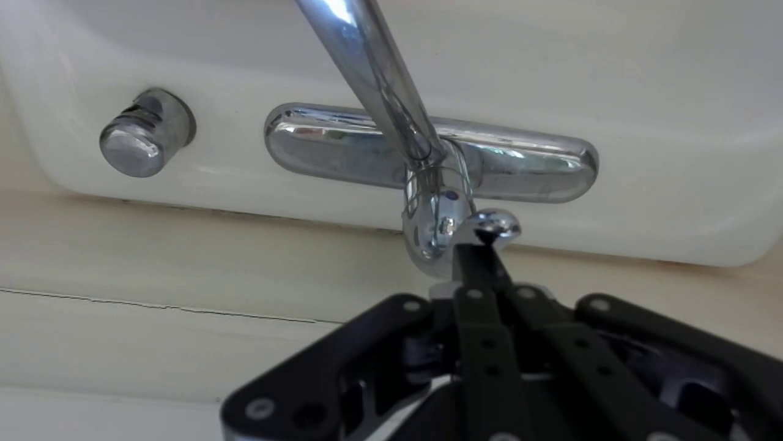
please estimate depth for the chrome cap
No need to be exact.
Roughly 295 millimetres.
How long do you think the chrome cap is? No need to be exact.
Roughly 68 millimetres.
